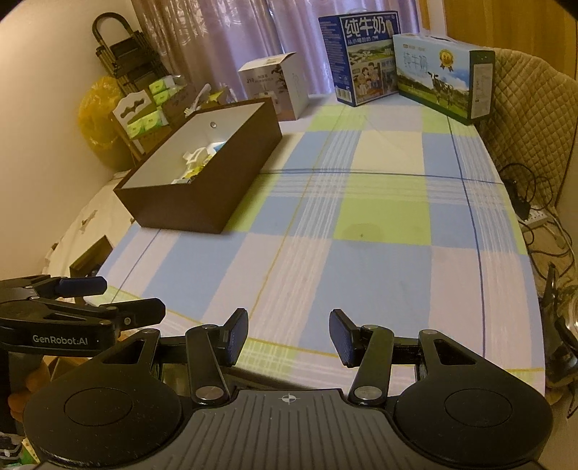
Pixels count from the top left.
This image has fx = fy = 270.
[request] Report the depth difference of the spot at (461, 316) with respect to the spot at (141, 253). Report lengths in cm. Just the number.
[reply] -22.7
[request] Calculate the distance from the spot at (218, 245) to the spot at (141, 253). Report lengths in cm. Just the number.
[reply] 19.0
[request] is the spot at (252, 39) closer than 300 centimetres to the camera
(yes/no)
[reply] Yes.
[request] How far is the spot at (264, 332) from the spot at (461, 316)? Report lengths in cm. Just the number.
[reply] 24.7
